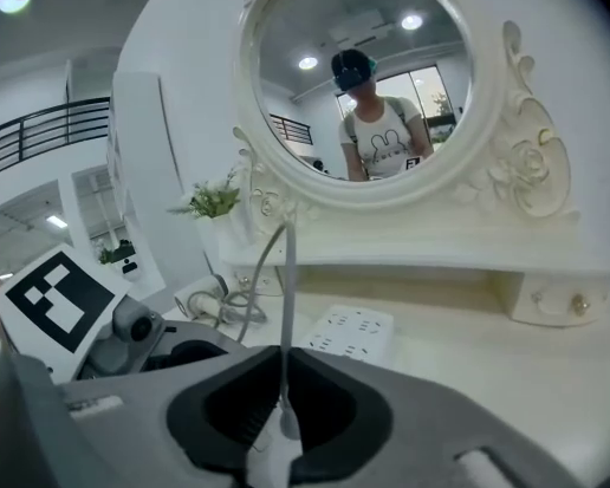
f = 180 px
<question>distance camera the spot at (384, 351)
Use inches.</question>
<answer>Looking through the camera, the spot at (384, 351) is about 6.2 inches away.</answer>
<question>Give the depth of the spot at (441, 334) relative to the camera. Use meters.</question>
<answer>The spot at (441, 334) lies at roughly 0.183 meters from the camera.</answer>
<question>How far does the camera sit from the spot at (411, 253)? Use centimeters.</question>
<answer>From the lens, the spot at (411, 253) is about 21.6 centimeters away.</answer>
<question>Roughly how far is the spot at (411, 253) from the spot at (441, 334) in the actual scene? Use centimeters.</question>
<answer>The segment joining the spot at (411, 253) and the spot at (441, 334) has a length of 11.2 centimeters.</answer>
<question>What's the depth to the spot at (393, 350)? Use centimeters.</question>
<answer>Relative to the camera, the spot at (393, 350) sits at a depth of 18.7 centimeters.</answer>
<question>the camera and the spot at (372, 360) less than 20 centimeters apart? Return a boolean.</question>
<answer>true</answer>
